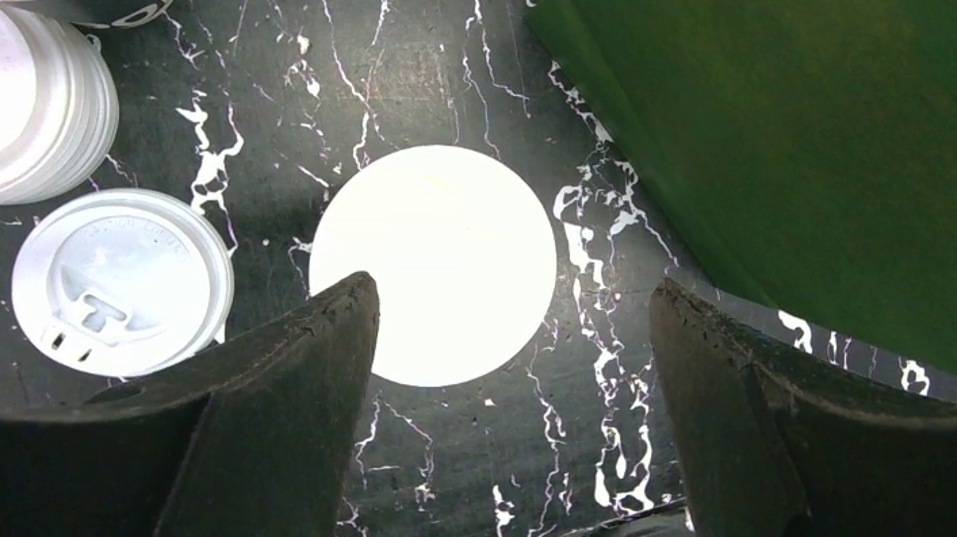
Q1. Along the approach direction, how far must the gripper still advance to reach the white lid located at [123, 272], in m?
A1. Estimated 0.069 metres.

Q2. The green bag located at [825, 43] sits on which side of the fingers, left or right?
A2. From what I can see, right.

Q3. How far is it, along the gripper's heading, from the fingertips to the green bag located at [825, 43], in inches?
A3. 2.0 inches in the pointing direction.

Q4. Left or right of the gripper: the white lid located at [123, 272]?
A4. For the white lid located at [123, 272], it's left.

